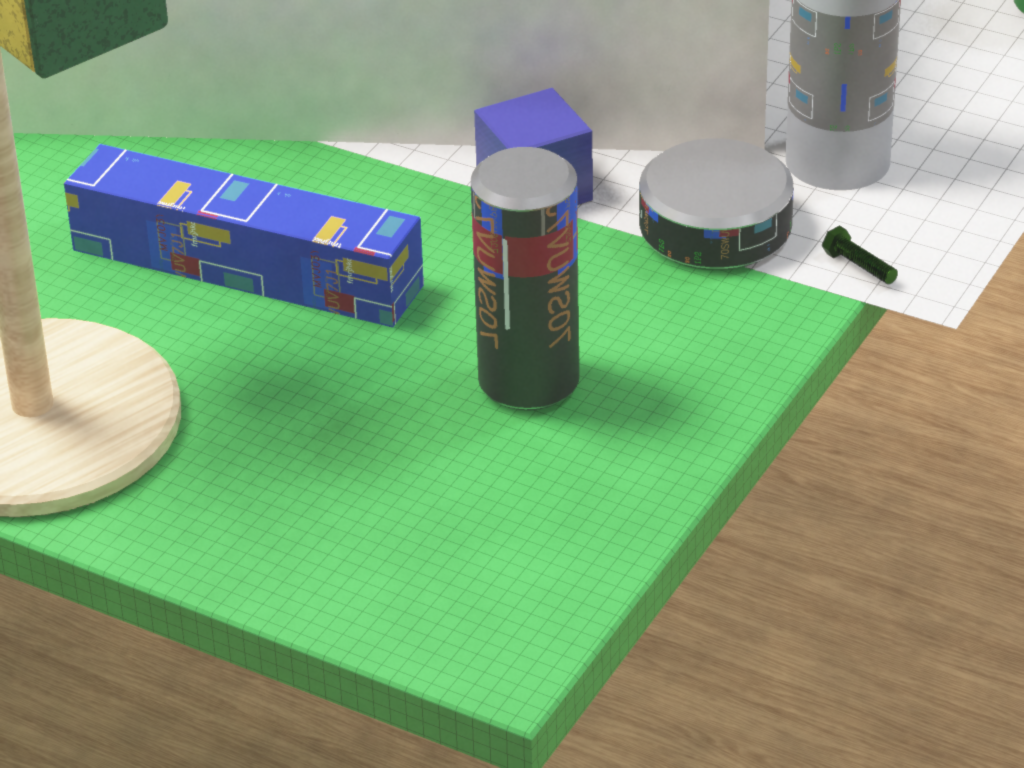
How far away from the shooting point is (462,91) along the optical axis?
1751mm

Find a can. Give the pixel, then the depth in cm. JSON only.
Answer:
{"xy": [716, 204], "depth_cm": 166.2}

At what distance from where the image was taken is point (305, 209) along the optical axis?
5.404ft

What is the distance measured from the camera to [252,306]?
165.9 cm

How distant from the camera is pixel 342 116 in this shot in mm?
1769

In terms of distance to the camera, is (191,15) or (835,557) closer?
(191,15)

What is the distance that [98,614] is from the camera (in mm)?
2828

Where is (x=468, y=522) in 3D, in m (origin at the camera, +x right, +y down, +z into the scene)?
(-0.022, 0.069, 1.515)

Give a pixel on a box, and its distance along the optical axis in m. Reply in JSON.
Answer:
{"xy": [246, 234], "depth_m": 1.642}

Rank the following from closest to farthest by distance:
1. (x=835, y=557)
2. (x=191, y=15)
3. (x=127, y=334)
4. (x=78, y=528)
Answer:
(x=78, y=528)
(x=127, y=334)
(x=191, y=15)
(x=835, y=557)

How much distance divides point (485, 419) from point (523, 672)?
189 millimetres

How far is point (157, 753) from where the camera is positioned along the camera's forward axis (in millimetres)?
2686

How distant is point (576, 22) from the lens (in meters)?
1.716

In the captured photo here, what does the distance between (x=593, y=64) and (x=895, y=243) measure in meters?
0.200

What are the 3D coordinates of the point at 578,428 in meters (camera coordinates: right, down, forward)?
(0.034, 0.023, 1.571)

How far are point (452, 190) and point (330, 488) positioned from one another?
0.870 feet

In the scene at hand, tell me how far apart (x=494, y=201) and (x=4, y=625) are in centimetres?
142.9

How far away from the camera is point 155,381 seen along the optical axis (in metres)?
1.587

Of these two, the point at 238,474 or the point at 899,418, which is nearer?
the point at 238,474
